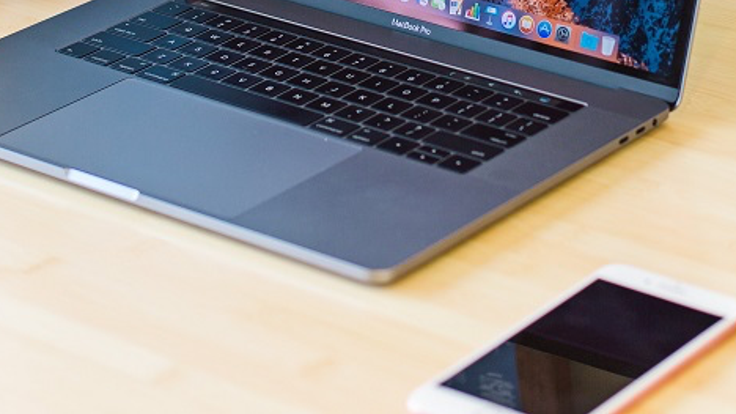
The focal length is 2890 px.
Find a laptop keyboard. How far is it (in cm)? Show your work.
Pixel: (324, 84)
Edges: (58, 51), (565, 117)
Span in the image = sqrt((565 - 58)**2 + (117 - 51)**2) = 511 px
True span ~ 27.7 cm
Depth = focal length * true span / span in the image = 2890 * 27.7 / 511 = 156.7 cm
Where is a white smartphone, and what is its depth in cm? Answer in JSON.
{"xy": [577, 359], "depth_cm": 131.8}
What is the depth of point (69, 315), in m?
1.350
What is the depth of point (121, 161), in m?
1.472
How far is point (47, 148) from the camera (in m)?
1.485
